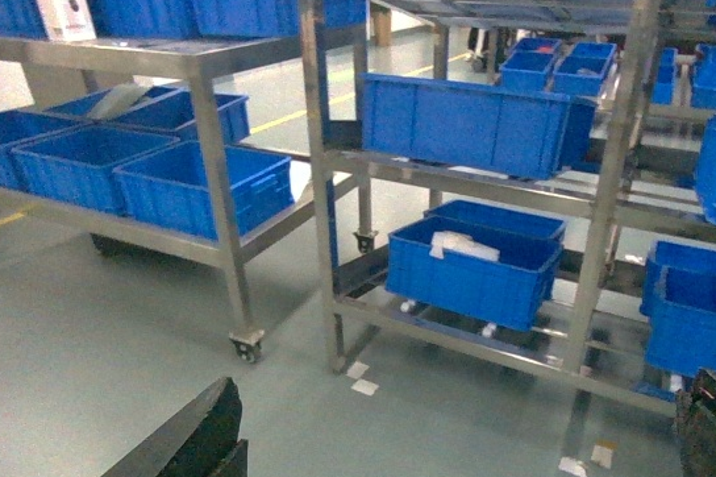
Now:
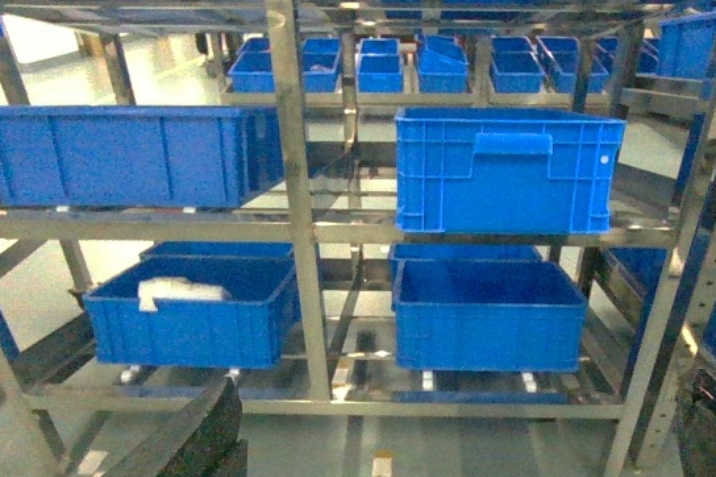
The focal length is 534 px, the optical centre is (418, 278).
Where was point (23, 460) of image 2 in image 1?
[311, 354]
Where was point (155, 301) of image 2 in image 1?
[444, 250]
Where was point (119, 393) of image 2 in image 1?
[399, 318]
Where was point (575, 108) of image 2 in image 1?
out of view
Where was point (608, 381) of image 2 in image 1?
out of view
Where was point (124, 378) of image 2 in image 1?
[403, 308]
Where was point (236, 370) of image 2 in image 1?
[493, 325]
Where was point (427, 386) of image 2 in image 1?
[673, 388]
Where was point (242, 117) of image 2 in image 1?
[569, 103]
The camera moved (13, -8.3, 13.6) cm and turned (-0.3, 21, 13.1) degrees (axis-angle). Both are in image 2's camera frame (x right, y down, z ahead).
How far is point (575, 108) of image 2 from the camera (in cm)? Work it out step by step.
In image 1: out of view, so can't triangulate
Estimated depth ≈ 151.5 cm
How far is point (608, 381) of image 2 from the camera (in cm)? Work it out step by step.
In image 1: out of view, so can't triangulate
Estimated depth ≈ 122.4 cm
